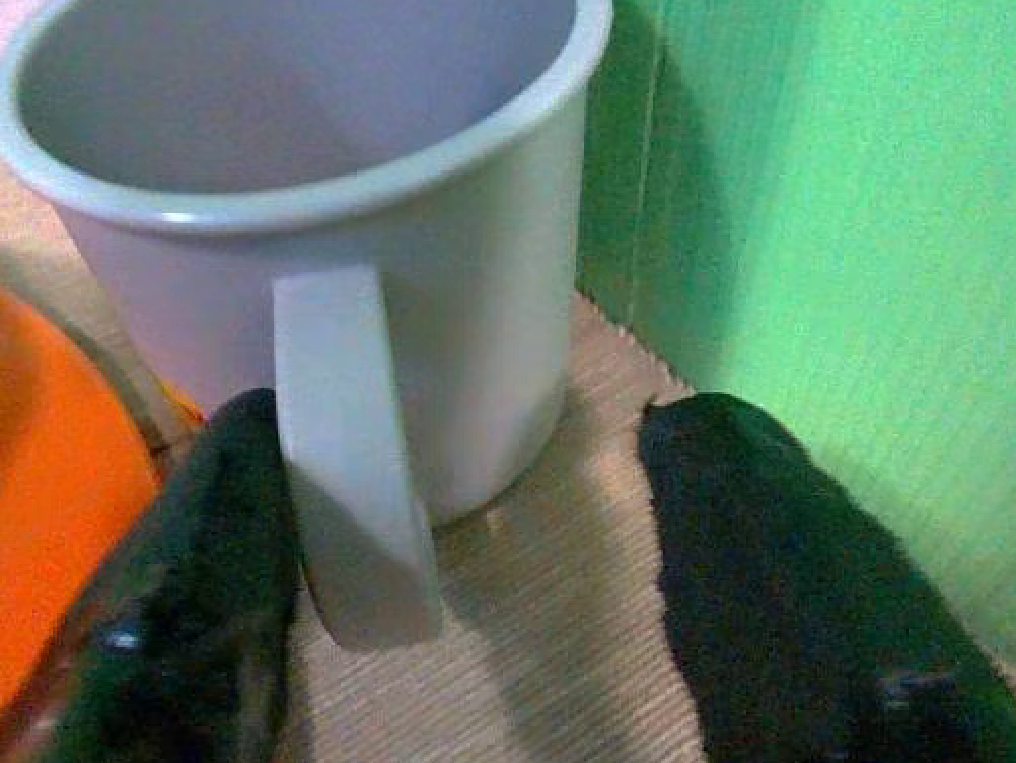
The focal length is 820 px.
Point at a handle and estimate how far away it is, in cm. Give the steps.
Position in the image: (366, 530)
Endpoints: (315, 273), (385, 646)
Size in pixels = √((385 − 315)² + (646 − 273)²) = 380 px
Real size ≈ 4.1 cm
Depth = focal length × real size / size in pixels = 820 × 4.1 / 380 = 8.8 cm
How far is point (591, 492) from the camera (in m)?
0.151
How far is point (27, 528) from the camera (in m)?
0.153
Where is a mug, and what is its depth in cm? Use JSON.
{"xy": [378, 86], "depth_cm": 15.7}
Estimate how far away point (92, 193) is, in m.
0.095
